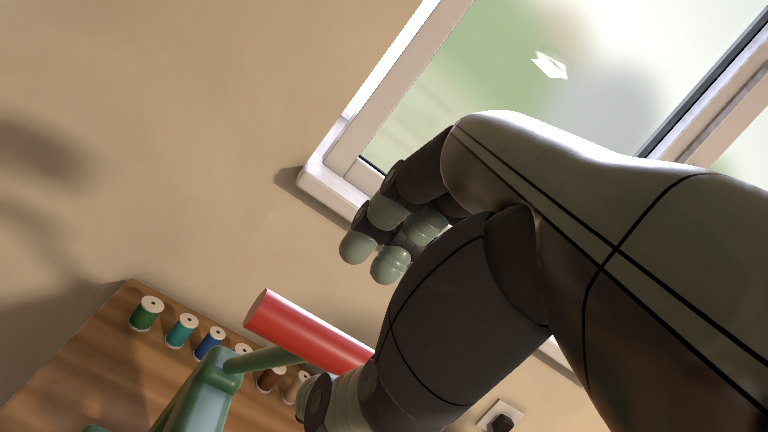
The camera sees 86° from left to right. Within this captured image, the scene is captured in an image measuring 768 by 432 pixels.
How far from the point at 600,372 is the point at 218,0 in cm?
71.3

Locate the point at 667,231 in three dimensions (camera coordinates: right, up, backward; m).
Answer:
(0.045, -0.002, -0.066)

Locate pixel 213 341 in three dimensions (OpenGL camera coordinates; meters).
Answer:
(-0.274, -0.202, -0.664)

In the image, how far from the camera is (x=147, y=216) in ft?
2.32

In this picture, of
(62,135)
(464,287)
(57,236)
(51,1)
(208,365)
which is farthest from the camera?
(57,236)

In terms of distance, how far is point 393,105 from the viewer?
786 millimetres

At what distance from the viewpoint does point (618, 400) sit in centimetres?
6.7

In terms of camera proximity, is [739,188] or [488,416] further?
[488,416]

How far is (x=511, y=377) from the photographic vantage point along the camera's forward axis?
923 millimetres

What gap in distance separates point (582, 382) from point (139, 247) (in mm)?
796

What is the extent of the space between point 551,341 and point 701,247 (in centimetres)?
86.3

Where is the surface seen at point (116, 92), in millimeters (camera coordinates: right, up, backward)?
(-416, 192, -642)

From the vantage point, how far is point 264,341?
0.81m

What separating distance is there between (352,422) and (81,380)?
0.56m

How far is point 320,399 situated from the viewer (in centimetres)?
14.6

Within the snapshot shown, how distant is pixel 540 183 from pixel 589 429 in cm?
115.3

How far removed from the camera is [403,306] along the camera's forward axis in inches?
4.07

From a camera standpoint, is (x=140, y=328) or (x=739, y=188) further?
(x=140, y=328)

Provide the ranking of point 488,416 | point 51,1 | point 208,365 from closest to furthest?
point 208,365, point 51,1, point 488,416

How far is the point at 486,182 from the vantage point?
0.367 feet

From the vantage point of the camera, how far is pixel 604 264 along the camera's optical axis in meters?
0.07

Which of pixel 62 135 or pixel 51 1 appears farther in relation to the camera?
pixel 62 135

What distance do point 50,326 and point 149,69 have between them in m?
0.50
